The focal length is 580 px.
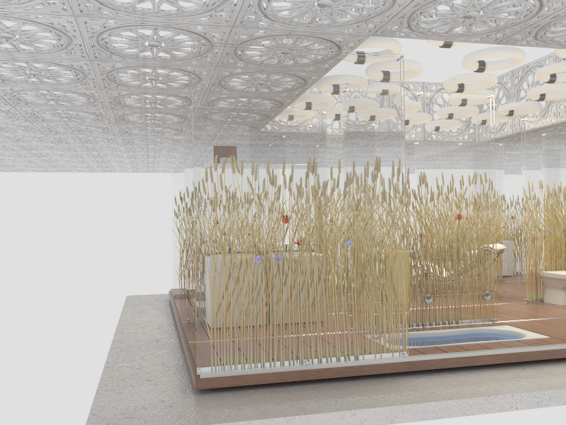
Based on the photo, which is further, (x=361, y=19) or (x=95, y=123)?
(x=95, y=123)

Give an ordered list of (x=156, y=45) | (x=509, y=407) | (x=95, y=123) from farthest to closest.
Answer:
(x=95, y=123), (x=156, y=45), (x=509, y=407)

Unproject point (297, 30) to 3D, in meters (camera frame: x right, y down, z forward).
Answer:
(0.12, -1.53, 4.87)

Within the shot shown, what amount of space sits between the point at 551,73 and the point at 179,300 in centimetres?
616

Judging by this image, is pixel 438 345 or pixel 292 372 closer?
pixel 292 372

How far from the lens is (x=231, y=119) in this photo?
4.61 meters

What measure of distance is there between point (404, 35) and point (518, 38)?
1.06 m

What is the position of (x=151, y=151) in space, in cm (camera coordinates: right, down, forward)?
(-288, -133, 1268)

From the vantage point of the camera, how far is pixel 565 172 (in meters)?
8.21

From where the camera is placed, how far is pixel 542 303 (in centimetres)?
792

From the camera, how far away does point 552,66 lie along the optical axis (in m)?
7.16

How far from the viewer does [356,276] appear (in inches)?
190

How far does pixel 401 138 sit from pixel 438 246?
1.89 metres

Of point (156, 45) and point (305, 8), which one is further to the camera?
point (156, 45)

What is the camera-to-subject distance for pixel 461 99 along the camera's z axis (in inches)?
255

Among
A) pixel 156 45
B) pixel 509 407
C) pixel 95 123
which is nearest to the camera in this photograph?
pixel 509 407

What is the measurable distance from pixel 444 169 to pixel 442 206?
16.3 inches

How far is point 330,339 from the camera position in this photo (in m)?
4.76

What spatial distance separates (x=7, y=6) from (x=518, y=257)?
10926 millimetres

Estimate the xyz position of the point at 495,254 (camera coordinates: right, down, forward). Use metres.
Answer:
(2.43, 0.47, 6.52)

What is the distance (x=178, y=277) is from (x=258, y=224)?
16.7 ft

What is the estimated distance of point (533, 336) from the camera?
18.7 ft

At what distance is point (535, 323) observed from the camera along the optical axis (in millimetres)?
6399
